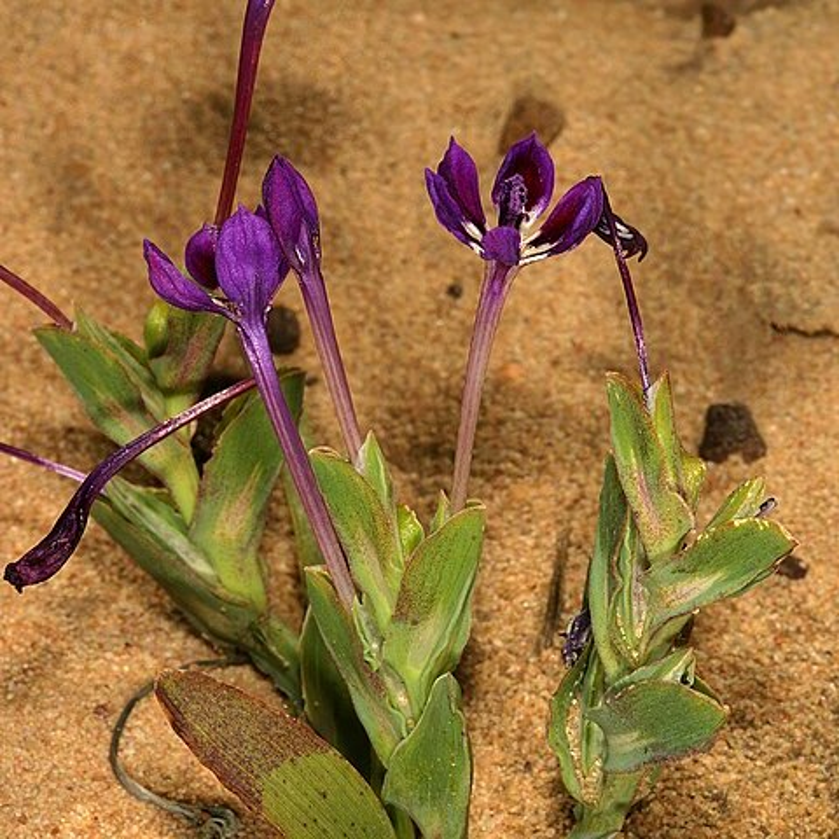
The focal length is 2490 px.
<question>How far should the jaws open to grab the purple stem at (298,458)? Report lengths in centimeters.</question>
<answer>0.3</answer>
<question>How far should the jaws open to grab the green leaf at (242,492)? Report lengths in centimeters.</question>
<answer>1.0</answer>
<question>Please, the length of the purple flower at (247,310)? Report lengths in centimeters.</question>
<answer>4.8</answer>
